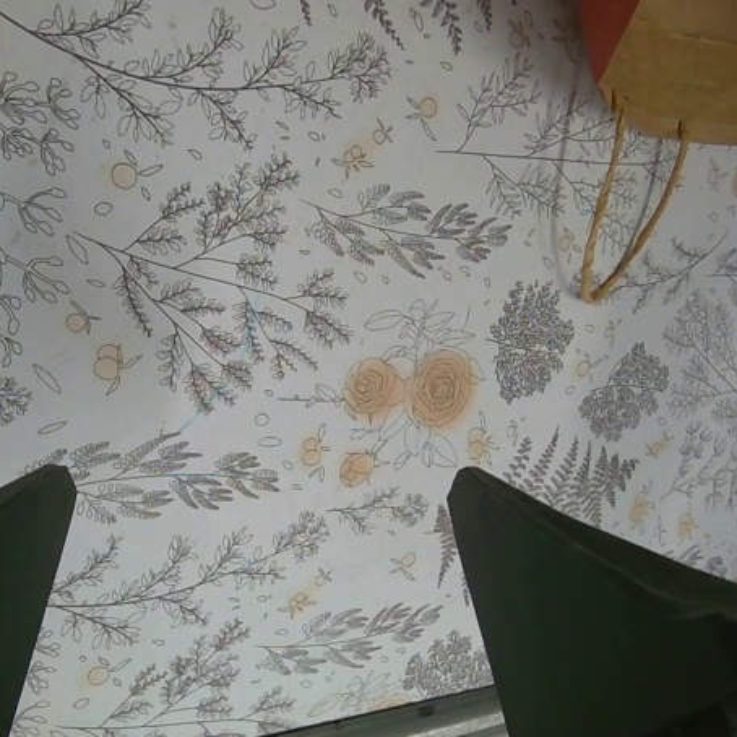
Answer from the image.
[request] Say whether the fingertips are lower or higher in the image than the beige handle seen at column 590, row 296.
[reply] Lower
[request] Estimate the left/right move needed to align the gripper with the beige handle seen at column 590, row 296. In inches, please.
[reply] 6.7 in right
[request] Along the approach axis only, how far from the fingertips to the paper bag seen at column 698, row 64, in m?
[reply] 0.253 m
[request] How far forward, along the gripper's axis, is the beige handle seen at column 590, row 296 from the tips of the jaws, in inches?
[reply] 6.7 in
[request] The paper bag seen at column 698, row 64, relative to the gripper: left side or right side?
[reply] Right
